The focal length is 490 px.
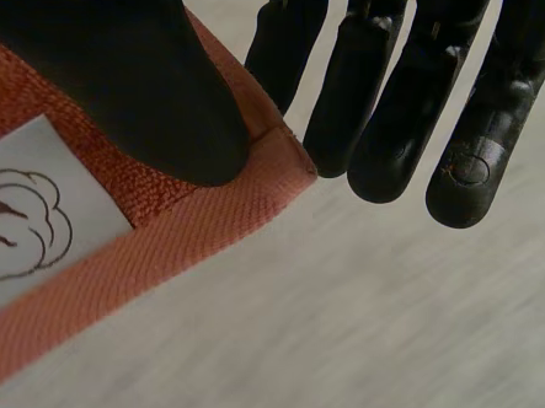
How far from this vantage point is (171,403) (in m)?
0.627

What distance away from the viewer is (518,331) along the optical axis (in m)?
0.555

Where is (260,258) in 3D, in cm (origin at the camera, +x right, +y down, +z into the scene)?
(-1.4, 6.8, 60.7)

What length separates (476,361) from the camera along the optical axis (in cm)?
56.7

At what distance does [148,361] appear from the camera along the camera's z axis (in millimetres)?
614

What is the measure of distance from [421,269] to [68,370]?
16.42 inches

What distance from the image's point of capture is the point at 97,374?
57.1cm

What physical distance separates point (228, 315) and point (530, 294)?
0.368 meters

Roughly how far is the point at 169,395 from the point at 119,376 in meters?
0.070

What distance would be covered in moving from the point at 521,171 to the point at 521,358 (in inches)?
8.84

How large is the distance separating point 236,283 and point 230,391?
5.55 inches

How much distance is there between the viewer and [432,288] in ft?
1.886

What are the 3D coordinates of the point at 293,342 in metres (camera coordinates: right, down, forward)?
(0.027, 0.175, 0.609)

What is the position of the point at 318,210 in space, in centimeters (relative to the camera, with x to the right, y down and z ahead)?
(5.7, 0.9, 59.4)

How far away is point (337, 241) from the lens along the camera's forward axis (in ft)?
1.950

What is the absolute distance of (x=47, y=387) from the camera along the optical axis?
50.0 cm

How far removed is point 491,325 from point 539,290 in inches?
2.72

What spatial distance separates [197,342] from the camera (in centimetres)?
62.2
